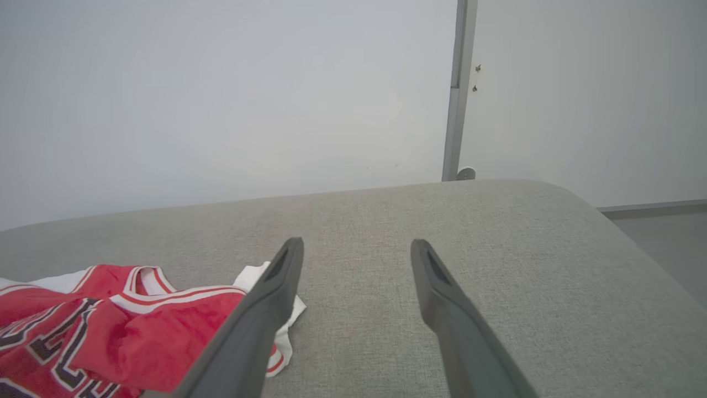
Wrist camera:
Question: Estimate depth: pixel (405, 161). In cm, please.
Answer: About 57.5 centimeters.

Question: What distance is there between the grey cushion seen at (496, 266) and the garment seen at (121, 320) in cm?
Answer: About 33.1 centimeters.

Question: I'd like the distance from the camera to the garment seen at (121, 320). In cm, please.
Answer: About 20.8 centimeters.

